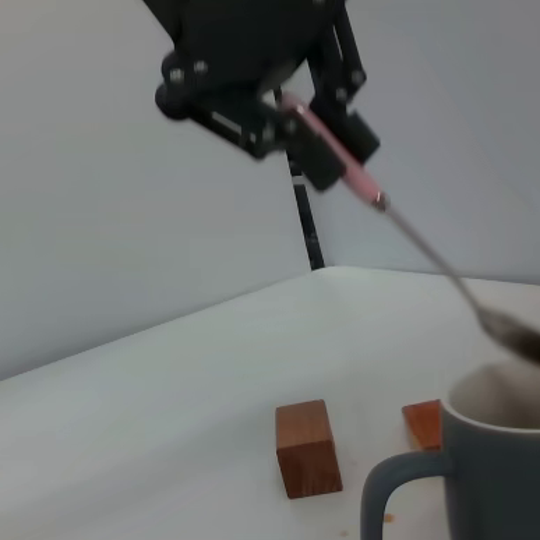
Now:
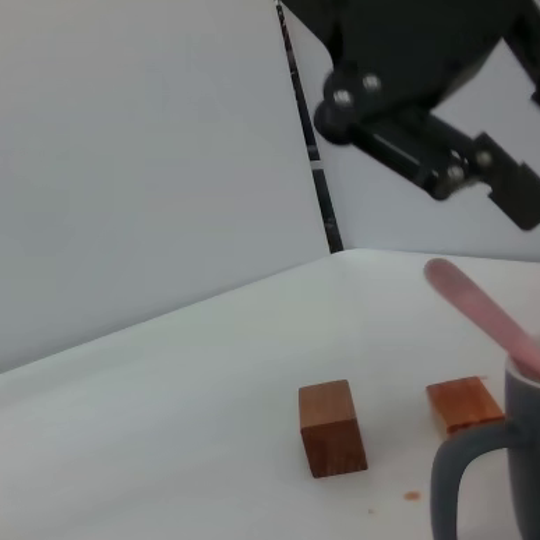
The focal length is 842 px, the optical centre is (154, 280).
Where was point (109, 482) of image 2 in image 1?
[85, 500]
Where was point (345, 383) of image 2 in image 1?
[321, 402]
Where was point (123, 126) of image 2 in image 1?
[106, 140]
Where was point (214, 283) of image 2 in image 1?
[195, 299]
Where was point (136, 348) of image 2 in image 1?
[116, 363]
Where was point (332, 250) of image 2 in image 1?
[313, 266]
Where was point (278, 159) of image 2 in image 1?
[260, 176]
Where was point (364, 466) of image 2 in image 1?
[340, 487]
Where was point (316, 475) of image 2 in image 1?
[291, 495]
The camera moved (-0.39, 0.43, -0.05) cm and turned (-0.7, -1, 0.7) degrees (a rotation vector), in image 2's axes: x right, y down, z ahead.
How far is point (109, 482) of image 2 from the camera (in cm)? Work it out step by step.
In image 1: (85, 500)
Lens distortion: small
With the camera's turn undone = (85, 500) rotated by (0.7, 1, -0.7) degrees = (103, 490)
Parallax in y = 490 - 482 = 8 px, too small to triangulate
Depth ≈ 52.4 cm
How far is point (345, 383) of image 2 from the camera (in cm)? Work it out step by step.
In image 1: (321, 402)
Lens distortion: small
With the camera's turn undone = (321, 402) rotated by (0.7, 1, -0.7) degrees = (337, 390)
Parallax in x = 337 - 345 = -8 px, too small to triangulate
Depth ≈ 49.2 cm
